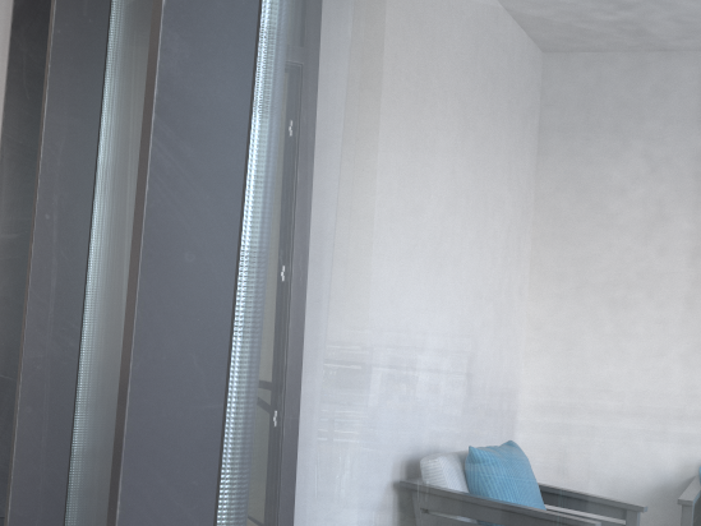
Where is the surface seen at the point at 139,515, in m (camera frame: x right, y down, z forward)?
(-0.25, 0.31, 1.36)

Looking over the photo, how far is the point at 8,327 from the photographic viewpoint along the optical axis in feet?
12.1

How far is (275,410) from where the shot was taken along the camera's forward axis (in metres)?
1.24

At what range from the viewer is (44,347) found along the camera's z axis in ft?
8.30

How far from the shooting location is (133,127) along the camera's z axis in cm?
223

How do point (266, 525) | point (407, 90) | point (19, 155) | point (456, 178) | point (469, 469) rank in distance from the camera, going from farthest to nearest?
1. point (19, 155)
2. point (266, 525)
3. point (407, 90)
4. point (456, 178)
5. point (469, 469)

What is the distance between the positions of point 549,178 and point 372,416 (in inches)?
12.6

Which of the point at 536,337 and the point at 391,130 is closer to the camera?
the point at 536,337

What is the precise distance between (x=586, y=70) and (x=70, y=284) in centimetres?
200

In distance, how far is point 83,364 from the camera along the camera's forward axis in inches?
98.8

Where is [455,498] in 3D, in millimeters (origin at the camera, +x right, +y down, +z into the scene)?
(77, 174, 824)

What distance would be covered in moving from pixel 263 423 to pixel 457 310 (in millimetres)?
471

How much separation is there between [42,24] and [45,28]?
14 mm

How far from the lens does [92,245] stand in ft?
8.37

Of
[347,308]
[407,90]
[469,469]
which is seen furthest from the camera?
[347,308]

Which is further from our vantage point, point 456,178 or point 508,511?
point 456,178

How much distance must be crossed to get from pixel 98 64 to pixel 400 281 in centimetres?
181

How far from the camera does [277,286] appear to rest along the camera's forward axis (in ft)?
4.18

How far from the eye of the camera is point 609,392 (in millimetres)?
660

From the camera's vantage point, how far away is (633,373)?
64 centimetres

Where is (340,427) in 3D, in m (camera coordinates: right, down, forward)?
(-0.01, 0.15, 1.05)

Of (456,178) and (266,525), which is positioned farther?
(266,525)

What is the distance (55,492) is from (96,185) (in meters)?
0.69
